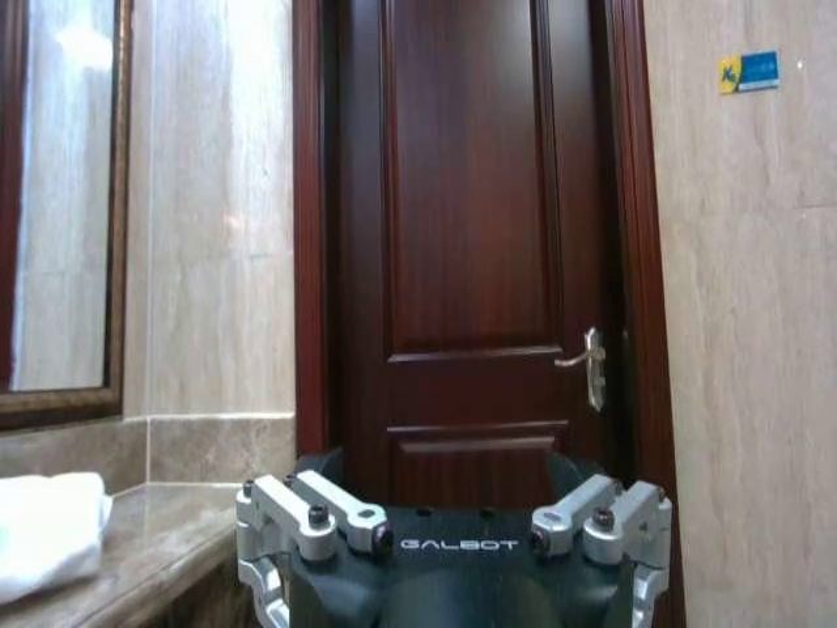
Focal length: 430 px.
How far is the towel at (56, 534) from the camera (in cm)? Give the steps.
Physical span ~ 14.1 cm
Edge pixels: (56, 475), (56, 588)
Span in the image = 588 - 475 = 113 px
Depth = focal length * physical span / span in the image = 430 * 14.1 / 113 = 53.7 cm
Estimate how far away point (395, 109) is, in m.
1.11
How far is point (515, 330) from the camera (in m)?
1.04
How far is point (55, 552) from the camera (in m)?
0.52
